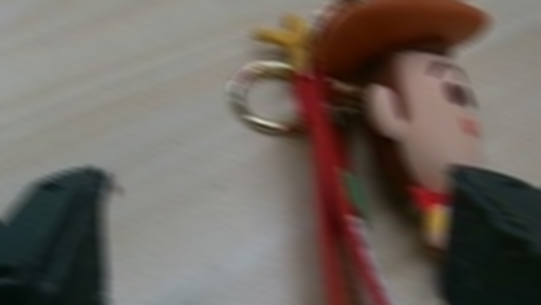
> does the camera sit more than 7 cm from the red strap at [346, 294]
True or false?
true
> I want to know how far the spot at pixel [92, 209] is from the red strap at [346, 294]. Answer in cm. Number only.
6.2
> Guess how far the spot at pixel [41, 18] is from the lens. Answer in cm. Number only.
17.2
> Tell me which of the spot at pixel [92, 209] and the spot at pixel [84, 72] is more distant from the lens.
spot at pixel [84, 72]
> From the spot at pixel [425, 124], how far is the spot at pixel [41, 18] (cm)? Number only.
11.0
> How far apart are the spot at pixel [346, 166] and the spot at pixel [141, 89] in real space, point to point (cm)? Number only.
5.7
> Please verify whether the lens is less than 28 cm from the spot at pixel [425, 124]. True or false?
true
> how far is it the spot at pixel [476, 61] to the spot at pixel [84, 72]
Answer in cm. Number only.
11.7
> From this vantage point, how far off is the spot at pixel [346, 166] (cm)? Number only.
14.7
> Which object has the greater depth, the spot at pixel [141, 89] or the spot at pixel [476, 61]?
spot at pixel [476, 61]
